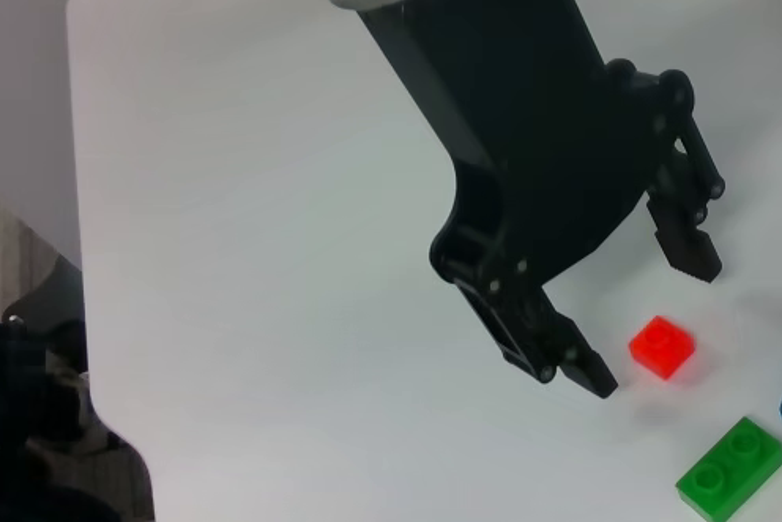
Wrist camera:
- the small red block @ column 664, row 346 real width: 0.7 inches
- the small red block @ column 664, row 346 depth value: 12.7 inches
